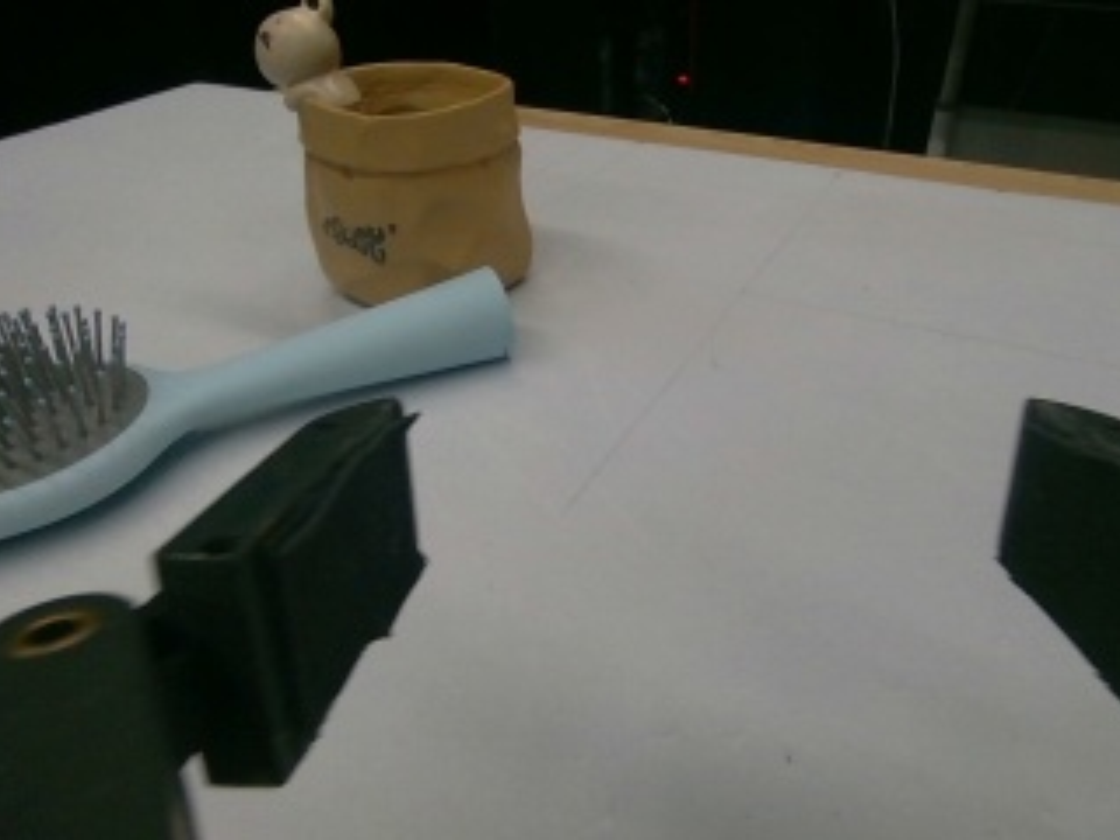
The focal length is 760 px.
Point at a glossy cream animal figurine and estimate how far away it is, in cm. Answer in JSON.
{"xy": [299, 57], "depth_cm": 24.6}
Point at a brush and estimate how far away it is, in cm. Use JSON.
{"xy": [43, 421], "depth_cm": 20.2}
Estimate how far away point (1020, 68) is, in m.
1.46
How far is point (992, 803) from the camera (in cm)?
13.8
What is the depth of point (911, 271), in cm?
30.7
